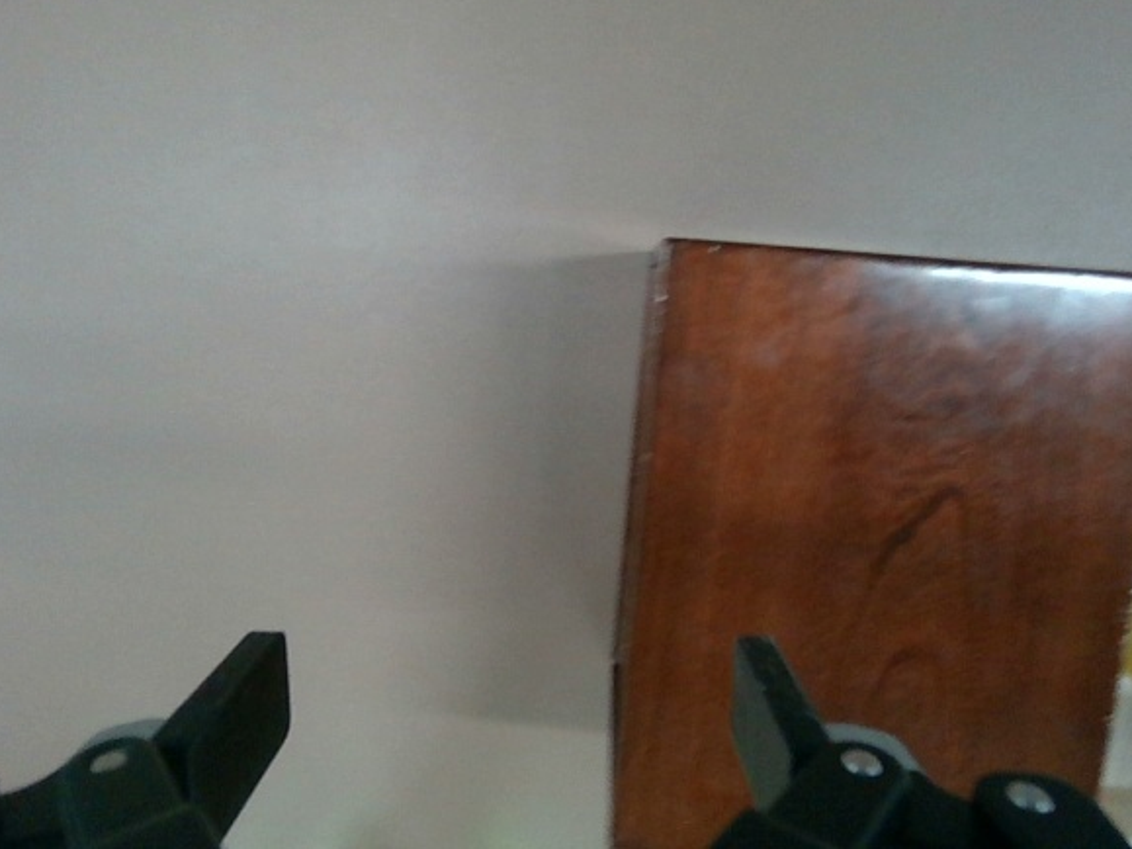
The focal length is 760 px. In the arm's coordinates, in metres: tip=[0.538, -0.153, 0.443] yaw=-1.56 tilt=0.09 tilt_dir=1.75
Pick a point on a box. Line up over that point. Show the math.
Box: at (894, 536)
Spot straight below the gripper: (592, 407)
Offset right in the image: about 0.164 m
Offset up in the image: about -0.043 m
Image right, in the arm's axes = (cos(yaw), sin(yaw)) = (cos(-1.56), sin(-1.56)) = (0.011, -1.000)
Image up, in the arm's axes = (-sin(yaw), cos(yaw)) = (1.000, 0.011)
Move = offset right * image right + offset up * image up = 0.164 * (0.011, -1.000) + (-0.043) * (1.000, 0.011) = (-0.041, -0.164) m
Target = tip + move = (0.538, -0.153) + (-0.041, -0.164) = (0.497, -0.317) m
Distance to move = sqrt((-0.041)^2 + (-0.164)^2) = 0.169 m
Lined up to begin with (within 0.02 m)? 0.169 >= 0.02, so no
